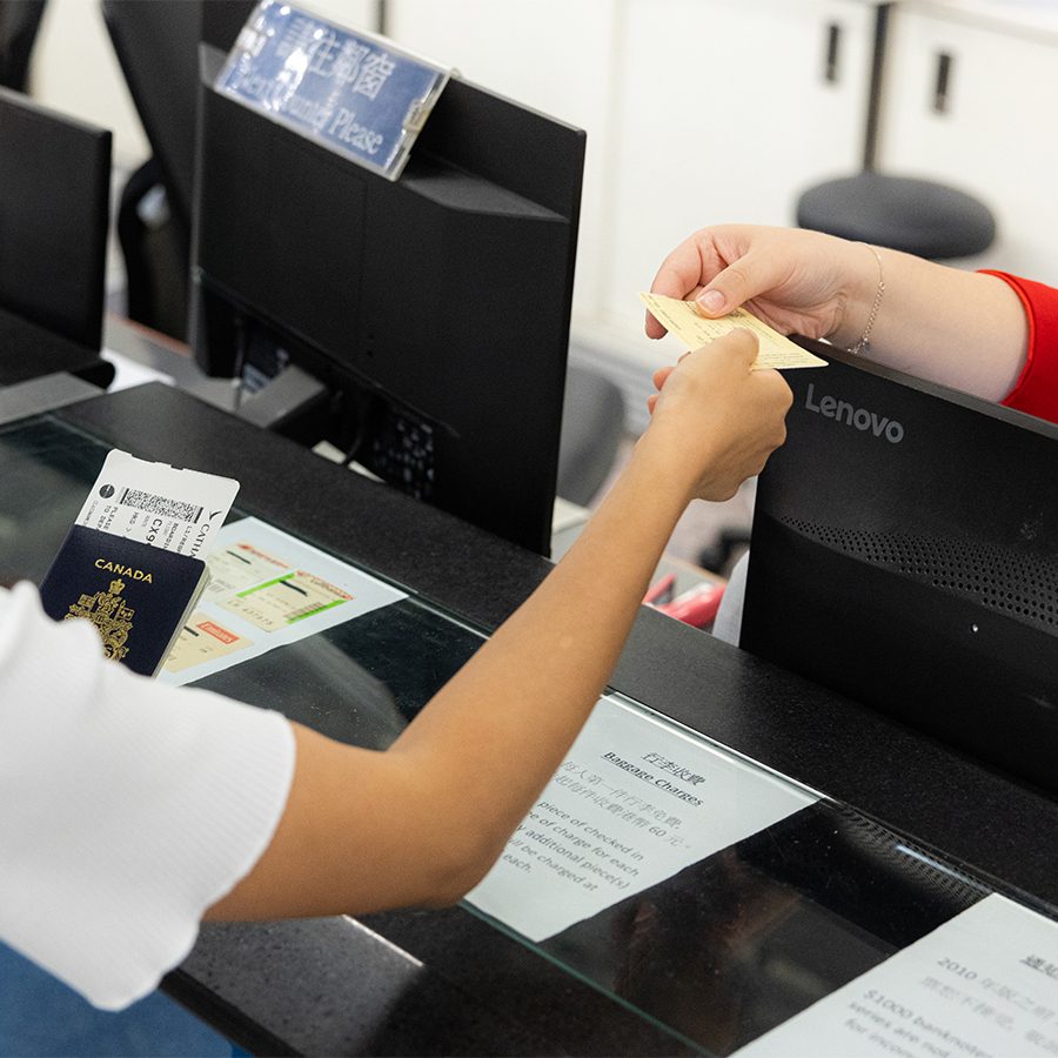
[request] Any idea how wide the passport cover at pixel 124,594 is?
[reply] My estimate is 0.08 m.
[request] Q: distance between the black computer monitor at pixel 402,294 and the yellow paper ticket at pixel 724,325?
[reply] About 0.33 m.
[request] Next, the distance between the silver bracelet at pixel 874,313 and the passport cover at pixel 124,594.
[reply] About 0.60 m apart.
[request] Can u tell how long the silver bracelet at pixel 874,313 is
[reply] It measures roughly 0.08 m.
